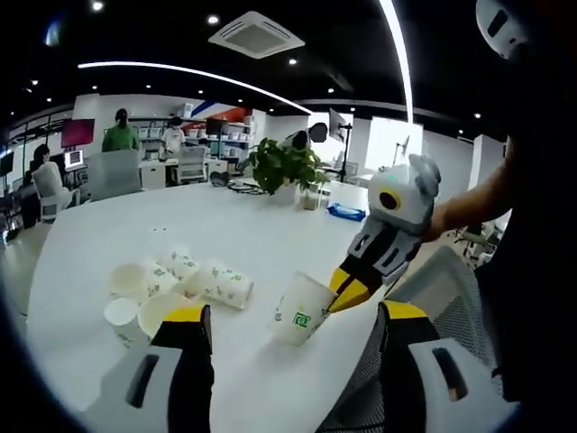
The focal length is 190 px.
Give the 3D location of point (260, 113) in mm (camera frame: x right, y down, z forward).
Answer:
(-1182, -3676, 6070)

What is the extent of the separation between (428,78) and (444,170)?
2836 millimetres

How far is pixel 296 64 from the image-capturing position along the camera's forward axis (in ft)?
9.827

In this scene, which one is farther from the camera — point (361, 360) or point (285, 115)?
point (285, 115)

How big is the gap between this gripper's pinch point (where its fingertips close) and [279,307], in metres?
0.093

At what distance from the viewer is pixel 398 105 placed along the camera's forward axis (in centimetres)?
386.5

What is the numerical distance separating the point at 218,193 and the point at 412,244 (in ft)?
3.188

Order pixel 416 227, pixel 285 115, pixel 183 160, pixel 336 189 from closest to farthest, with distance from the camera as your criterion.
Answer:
1. pixel 416 227
2. pixel 336 189
3. pixel 183 160
4. pixel 285 115

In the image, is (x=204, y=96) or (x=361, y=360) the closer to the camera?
(x=361, y=360)

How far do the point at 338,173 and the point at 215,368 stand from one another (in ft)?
7.567

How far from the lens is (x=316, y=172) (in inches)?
34.13

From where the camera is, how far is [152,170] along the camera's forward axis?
2122 millimetres

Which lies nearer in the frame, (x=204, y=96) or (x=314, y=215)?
(x=314, y=215)

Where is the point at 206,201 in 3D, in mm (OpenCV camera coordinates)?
(-399, -67, 820)

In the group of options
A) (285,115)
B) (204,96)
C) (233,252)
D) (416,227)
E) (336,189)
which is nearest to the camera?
(416,227)

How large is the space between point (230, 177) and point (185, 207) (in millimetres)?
528

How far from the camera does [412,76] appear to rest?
2.310 metres

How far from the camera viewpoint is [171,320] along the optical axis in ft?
0.226

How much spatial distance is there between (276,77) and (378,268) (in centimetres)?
494.1

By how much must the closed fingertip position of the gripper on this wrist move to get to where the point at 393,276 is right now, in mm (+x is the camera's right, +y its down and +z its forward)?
(111, 15, 54)

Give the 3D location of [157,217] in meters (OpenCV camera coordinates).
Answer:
(-0.490, 0.007, 0.564)

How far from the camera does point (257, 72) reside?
11.253ft

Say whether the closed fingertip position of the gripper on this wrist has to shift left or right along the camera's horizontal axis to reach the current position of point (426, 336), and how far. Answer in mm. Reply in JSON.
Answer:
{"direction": "right", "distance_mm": 66}

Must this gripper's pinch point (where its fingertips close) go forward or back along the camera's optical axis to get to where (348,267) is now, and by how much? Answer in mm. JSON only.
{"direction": "forward", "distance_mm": 86}

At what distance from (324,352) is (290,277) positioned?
190 mm

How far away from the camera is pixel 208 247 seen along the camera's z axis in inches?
17.83

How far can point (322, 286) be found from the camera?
0.632 ft
